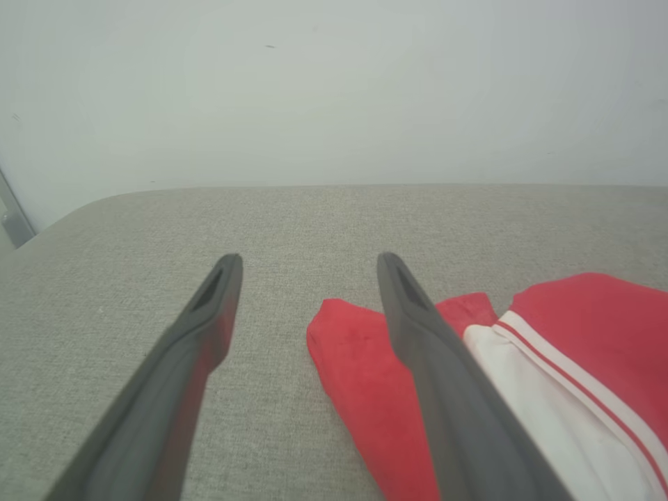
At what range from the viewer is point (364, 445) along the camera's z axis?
175 millimetres

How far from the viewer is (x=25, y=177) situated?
678 millimetres

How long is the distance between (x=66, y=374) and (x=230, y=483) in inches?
5.48

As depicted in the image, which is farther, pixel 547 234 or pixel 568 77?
pixel 568 77

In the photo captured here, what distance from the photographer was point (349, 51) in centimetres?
52.7

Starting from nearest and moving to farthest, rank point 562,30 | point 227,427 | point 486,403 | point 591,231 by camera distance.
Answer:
point 486,403, point 227,427, point 591,231, point 562,30

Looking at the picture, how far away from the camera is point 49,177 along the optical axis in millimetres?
677

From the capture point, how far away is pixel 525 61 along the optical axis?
52.8cm

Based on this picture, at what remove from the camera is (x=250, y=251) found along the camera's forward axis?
317 millimetres

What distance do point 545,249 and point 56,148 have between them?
0.838 metres

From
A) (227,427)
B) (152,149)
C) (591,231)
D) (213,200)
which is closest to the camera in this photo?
(227,427)

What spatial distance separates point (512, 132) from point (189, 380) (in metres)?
0.667

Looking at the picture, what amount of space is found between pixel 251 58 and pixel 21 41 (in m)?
0.406

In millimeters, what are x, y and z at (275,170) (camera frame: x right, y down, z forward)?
(-113, -155, 646)

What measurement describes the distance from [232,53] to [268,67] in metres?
0.062

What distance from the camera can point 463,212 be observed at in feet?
1.210

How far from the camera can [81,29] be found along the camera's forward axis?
51.8 centimetres

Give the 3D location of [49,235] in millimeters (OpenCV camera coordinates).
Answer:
(-343, -18, 388)

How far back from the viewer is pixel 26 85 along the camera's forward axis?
570 millimetres

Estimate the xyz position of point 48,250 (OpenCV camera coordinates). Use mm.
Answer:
(-314, 0, 354)

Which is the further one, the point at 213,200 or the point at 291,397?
the point at 213,200

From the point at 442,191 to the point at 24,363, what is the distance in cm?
43.6
